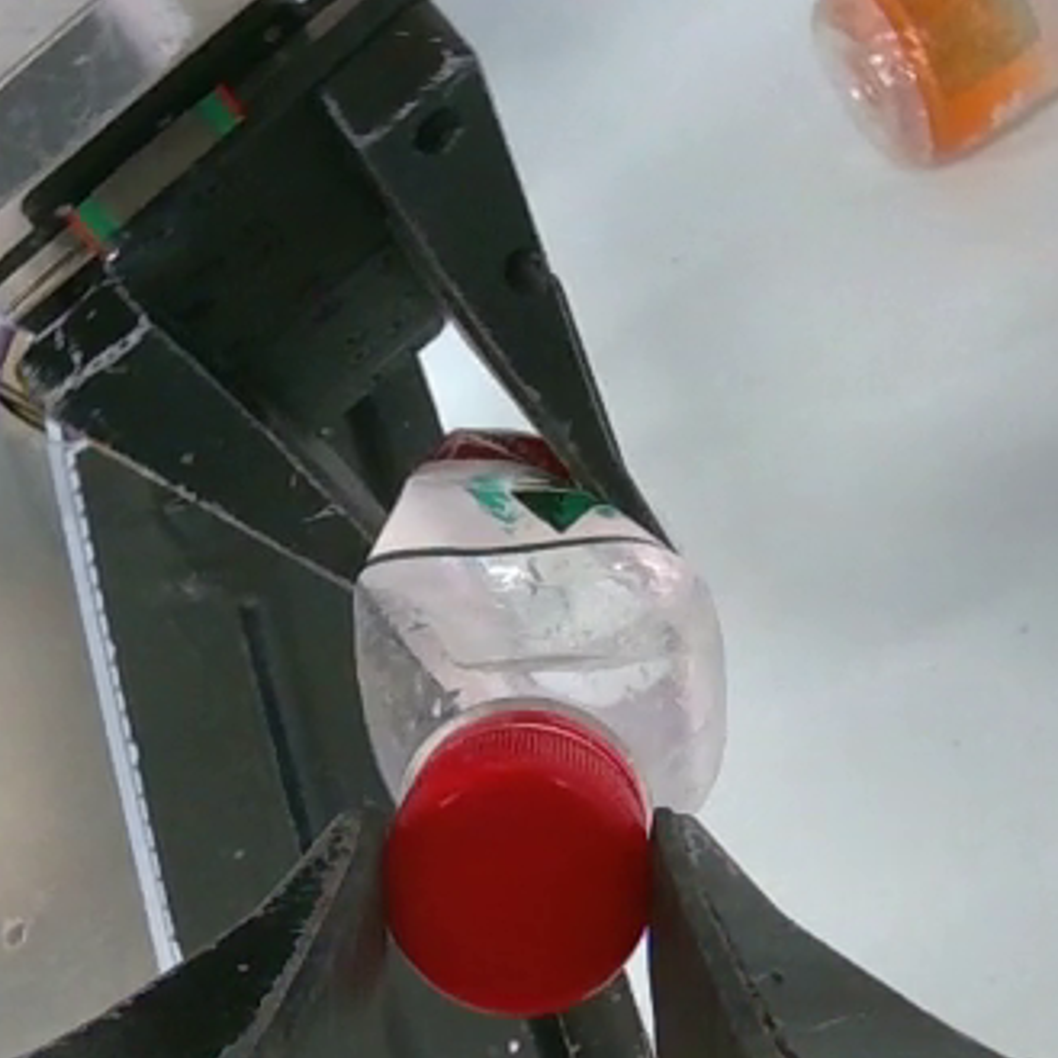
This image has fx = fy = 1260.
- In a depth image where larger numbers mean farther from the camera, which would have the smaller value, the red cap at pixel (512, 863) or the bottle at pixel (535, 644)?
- The red cap
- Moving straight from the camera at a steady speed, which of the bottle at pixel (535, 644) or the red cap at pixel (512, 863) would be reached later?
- The bottle
